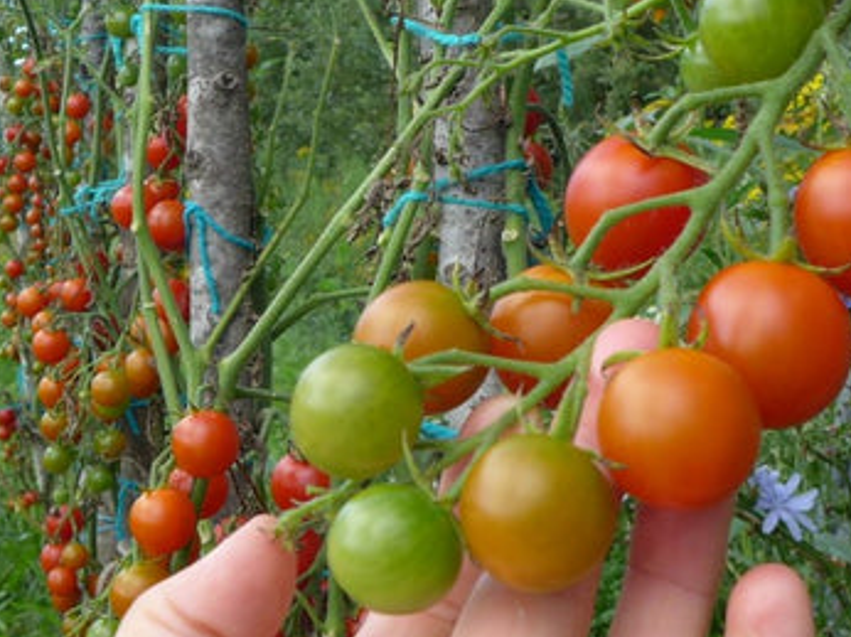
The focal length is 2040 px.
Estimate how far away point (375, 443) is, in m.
0.393
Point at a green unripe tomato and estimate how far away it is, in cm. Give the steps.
Location: (394, 549)
Opposite edges: (330, 527), (458, 571)
Size in pixels = √((458 - 330)² + (571 - 527)²) = 135 px
Real size ≈ 2.6 cm
Distance from the camera = focal length · real size / size in pixels = 2040 · 2.6 / 135 = 39.3 cm
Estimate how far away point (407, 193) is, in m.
0.679
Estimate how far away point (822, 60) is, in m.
0.406
